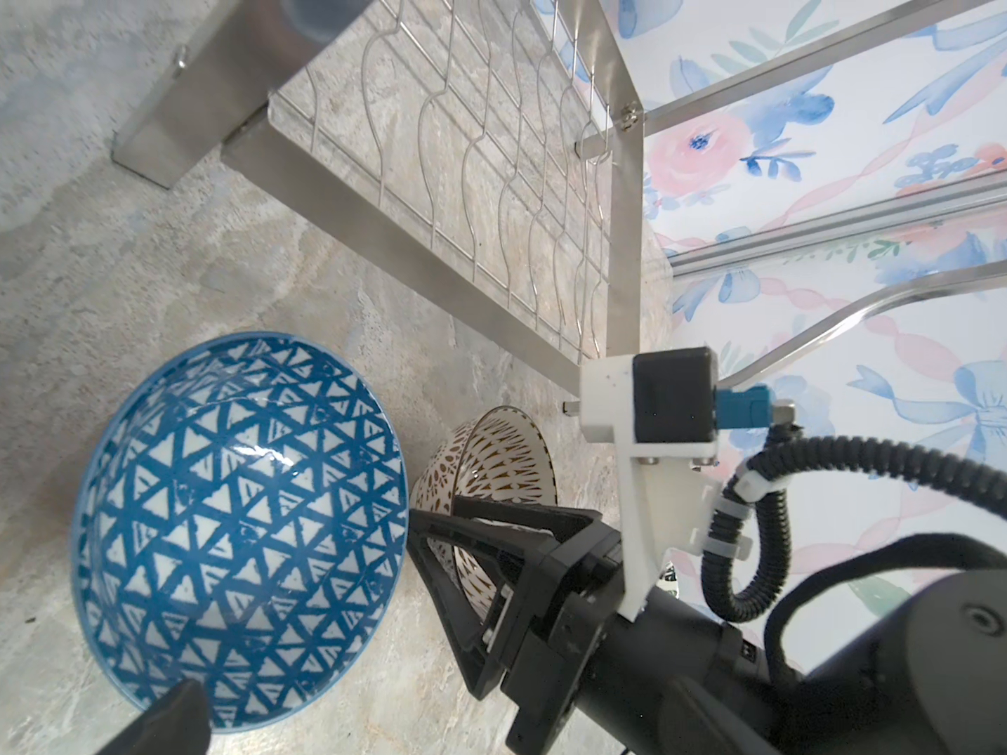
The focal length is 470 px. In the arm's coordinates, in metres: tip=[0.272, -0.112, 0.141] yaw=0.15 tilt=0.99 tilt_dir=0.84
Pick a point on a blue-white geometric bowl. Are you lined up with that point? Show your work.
Blue-white geometric bowl: pixel (243, 519)
Where the gripper would land, going straight down: (183, 607)
Offset right in the picture ≈ 0.025 m
Offset up in the picture ≈ 0.028 m
Picture right, in the arm's axes = (cos(yaw), sin(yaw)) = (cos(0.15), sin(0.15)) = (0.989, 0.149)
Picture up, in the arm's axes = (-sin(yaw), cos(yaw)) = (-0.149, 0.989)
Move = offset right × picture right + offset up × picture up = 0.025 × (0.989, 0.149) + 0.028 × (-0.149, 0.989) = (0.021, 0.031) m
New position = tip + move = (0.272, -0.112) + (0.021, 0.031) = (0.293, -0.081) m
Distance to move = √(0.021² + 0.031²) = 0.037 m
Lined up (within 0.02 m)? 0.037 ≥ 0.02, so no
